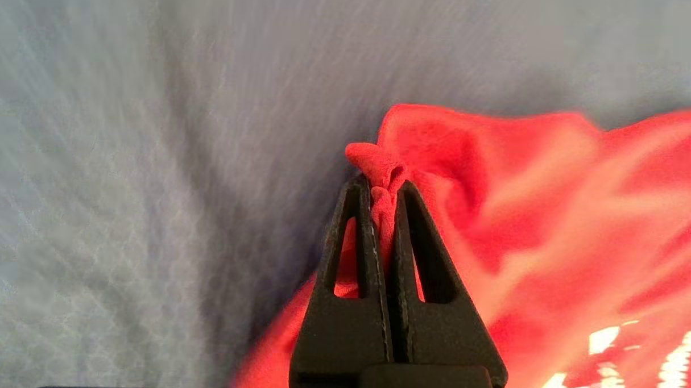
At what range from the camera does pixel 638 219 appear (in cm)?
16.3

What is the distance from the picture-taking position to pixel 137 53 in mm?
107

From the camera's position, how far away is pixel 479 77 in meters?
0.143

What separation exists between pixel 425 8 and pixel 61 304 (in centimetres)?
15.8

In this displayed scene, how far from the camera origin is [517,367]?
0.159 metres

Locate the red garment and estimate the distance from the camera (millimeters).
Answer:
[550,217], 147 millimeters

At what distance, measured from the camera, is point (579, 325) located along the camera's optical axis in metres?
0.164

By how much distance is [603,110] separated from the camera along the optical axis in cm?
16.6

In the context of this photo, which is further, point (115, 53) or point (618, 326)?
point (618, 326)

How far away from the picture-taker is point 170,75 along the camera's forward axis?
11.1cm

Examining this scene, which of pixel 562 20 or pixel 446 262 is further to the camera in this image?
pixel 562 20

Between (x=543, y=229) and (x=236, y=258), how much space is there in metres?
0.119

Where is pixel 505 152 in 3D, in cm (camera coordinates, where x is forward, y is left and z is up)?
(13.5, -5.9, 1.5)

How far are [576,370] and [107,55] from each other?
0.799ft

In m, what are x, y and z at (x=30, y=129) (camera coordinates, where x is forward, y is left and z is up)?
(0.106, 0.091, 0.019)

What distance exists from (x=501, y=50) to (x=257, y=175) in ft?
0.344

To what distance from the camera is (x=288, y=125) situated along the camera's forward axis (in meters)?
0.125

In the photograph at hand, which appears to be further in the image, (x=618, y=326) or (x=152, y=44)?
(x=618, y=326)
